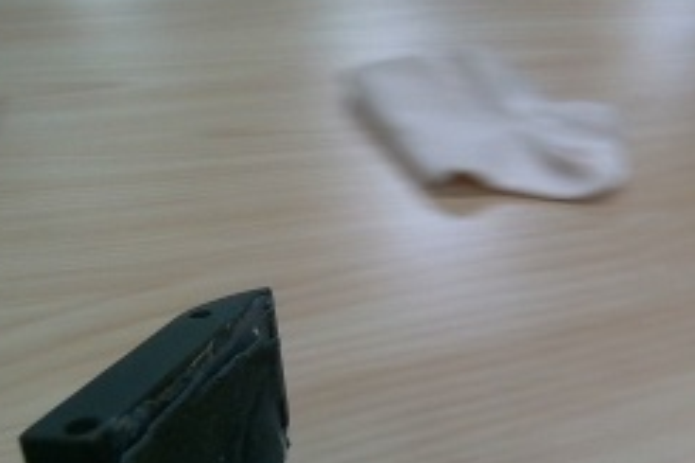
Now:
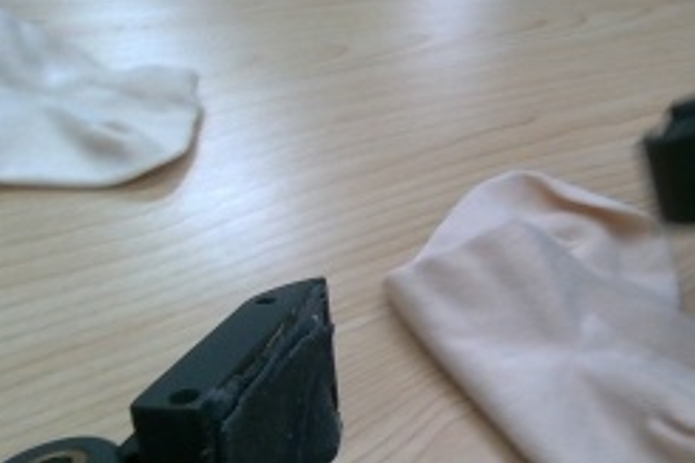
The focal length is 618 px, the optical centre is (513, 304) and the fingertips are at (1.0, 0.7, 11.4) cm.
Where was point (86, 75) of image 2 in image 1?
[537, 105]
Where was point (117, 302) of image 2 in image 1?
[603, 296]
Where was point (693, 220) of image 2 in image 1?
out of view
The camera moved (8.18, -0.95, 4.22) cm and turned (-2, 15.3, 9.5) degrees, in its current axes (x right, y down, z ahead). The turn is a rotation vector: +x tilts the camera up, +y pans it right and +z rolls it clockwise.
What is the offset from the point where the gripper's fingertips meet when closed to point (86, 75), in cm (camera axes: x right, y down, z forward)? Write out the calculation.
In image 1: (537, 105)
Lens distortion: small
Corrected for the turn = (537, 105) rotated by (2, -15.3, -9.5) degrees = (332, 87)
Shift in x = 332 - 86 = 246 px
Pixels from centre = 332 - 513 = -181 px
Depth = (focal length * move right - pixels from centre * move ahead) / shift = (618 * 8.18 - (-181) * 4.22) / 246 = (5055.24 - (-763.82)) / 246 = 5819.06 / 246 = 23.7 cm
Right of the camera ≈ -16.6 cm
Down from the camera ≈ -8.9 cm
Offset = (right, down, depth) - fingertips = (-16.6, -8.9, 23.7) - (1.0, 0.7, 11.4) = (-17.6, -9.6, 12.3) cm
Would the fingertips close on that exact spot? no
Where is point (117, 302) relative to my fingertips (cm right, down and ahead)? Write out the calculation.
In image 1: (603, 296)
Lens distortion: small
Corrected for the turn = (603, 296) rotated by (2, -15.3, -9.5) degrees = (433, 273)
Shift in x = 433 - 117 = 316 px
Pixels from centre = 433 - 513 = -80 px
Depth = (focal length * move right - pixels from centre * move ahead) / shift = (618 * 8.18 - (-80) * 4.22) / 316 = (5055.24 - (-337.6)) / 316 = 5392.84 / 316 = 17.1 cm
Right of the camera = (x - centre x) * depth / focal length = (117 - 513) * 17.1 / 618 = -11.0 cm
Down from the camera = (y - centre y) * depth / focal length = (302 - 304) * 17.1 / 618 = -0.1 cm
Offset = (right, down, depth) - fingertips = (-11.0, -0.1, 17.1) - (1.0, 0.7, 11.4) = (-12.0, -0.8, 5.7) cm
Would the fingertips close on that exact spot? no
